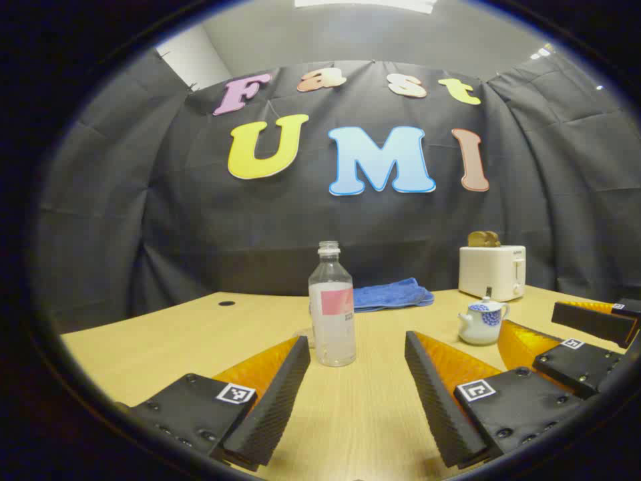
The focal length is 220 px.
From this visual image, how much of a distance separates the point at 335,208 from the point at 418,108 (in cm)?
64.9

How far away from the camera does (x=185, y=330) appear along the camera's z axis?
400mm

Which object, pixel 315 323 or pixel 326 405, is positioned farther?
pixel 315 323

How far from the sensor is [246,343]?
1.199ft

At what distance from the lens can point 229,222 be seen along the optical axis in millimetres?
779

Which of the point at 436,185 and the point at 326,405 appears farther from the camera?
the point at 436,185

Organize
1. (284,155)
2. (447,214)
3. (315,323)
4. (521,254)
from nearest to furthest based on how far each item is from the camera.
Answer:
1. (315,323)
2. (521,254)
3. (447,214)
4. (284,155)

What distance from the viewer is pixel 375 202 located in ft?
2.283

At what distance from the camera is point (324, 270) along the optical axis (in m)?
0.288

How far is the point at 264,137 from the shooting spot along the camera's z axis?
0.785 meters

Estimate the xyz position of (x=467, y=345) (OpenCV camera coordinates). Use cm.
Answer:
(24.4, 20.6, 25.8)

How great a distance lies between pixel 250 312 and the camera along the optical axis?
0.564 meters

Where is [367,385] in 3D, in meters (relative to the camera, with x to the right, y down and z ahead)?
(0.053, 0.215, 0.213)

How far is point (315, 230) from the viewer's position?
72.6 centimetres

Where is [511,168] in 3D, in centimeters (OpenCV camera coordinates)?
(84.7, -38.9, 62.3)

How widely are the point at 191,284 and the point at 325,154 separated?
825mm

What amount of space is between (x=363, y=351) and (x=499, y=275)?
41.8cm

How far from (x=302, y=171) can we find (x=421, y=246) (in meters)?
0.525

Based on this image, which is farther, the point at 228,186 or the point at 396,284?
the point at 228,186

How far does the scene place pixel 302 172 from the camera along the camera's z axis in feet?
2.446

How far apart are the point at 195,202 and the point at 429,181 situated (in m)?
0.943

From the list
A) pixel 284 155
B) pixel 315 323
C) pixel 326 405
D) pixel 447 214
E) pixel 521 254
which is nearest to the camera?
pixel 326 405

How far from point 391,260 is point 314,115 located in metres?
0.735
